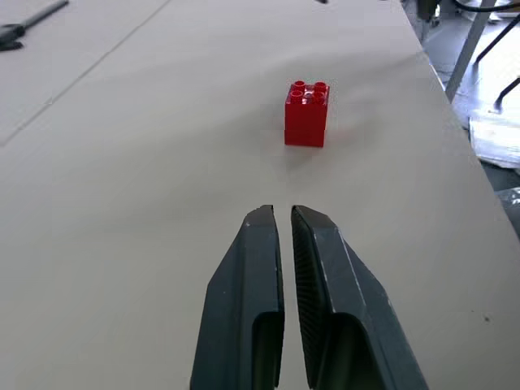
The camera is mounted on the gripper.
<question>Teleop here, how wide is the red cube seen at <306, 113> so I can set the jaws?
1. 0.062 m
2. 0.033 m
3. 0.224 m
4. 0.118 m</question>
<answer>2.</answer>
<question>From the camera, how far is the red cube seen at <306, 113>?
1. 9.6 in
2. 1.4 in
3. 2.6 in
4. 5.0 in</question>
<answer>1.</answer>
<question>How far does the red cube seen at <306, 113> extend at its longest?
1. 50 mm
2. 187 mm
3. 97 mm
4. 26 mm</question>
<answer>1.</answer>
